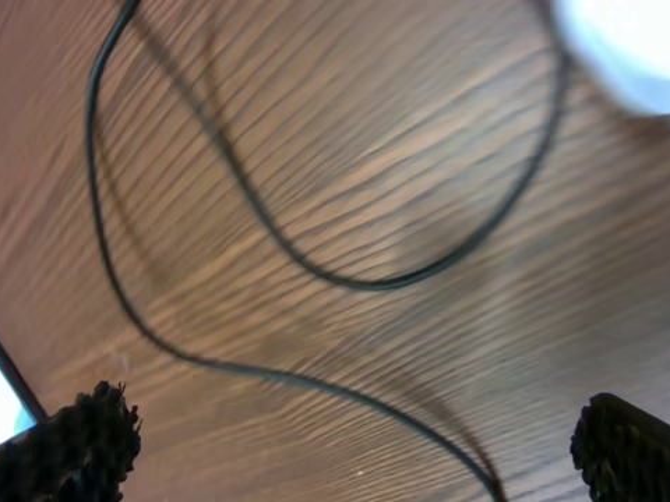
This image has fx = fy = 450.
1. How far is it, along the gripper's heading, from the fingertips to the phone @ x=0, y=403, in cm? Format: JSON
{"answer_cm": 19.5}
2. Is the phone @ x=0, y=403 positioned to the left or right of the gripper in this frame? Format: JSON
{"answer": "left"}
